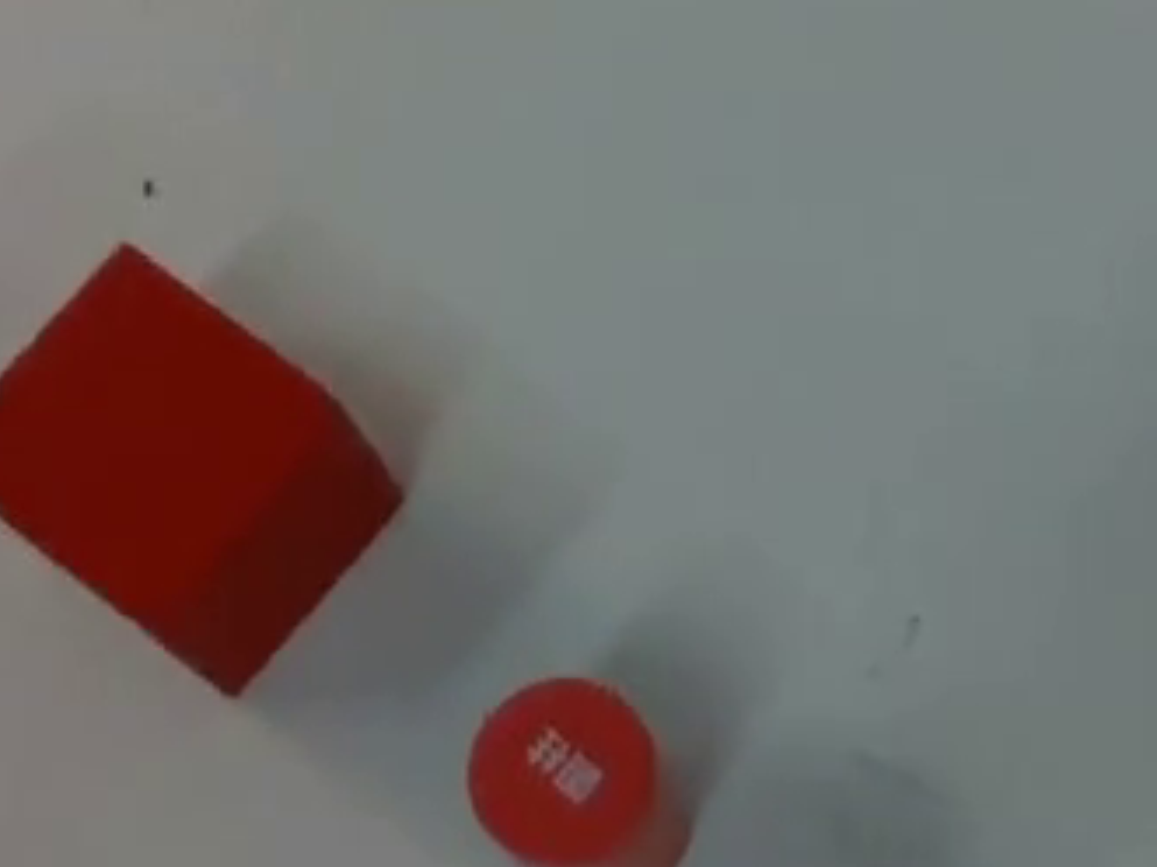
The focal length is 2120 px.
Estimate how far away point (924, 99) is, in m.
0.411
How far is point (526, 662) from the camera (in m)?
0.384
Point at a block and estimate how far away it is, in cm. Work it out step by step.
Location: (145, 445)
Endpoints: (29, 349), (328, 586)
Apparent size = √((328 − 29)² + (586 − 349)²) = 382 px
Physical size ≈ 6.4 cm
Distance from the camera = focal length × physical size ÷ apparent size = 2120 × 6.4 ÷ 382 = 35.5 cm
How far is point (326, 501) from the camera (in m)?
0.361
